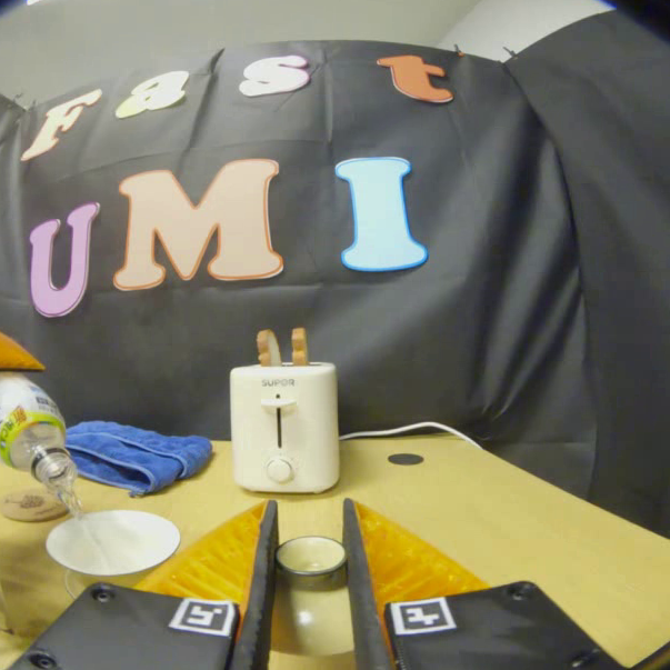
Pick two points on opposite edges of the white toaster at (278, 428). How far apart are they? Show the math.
Actual size ≈ 13.3 cm
Endpoints: (231, 430), (336, 426)
Size in pixels = √((336 - 231)² + (430 - 426)²) = 105 px
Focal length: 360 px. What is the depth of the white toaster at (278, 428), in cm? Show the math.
Depth = focal length × actual size / size in pixels = 360 × 13.3 / 105 = 45.6 cm
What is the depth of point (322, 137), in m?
0.751
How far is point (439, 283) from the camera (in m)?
0.691
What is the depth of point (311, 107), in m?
0.753
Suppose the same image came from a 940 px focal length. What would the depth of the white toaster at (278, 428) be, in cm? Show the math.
Depth = focal length × actual size / size in pixels = 940 × 13.3 / 105 = 119.1 cm
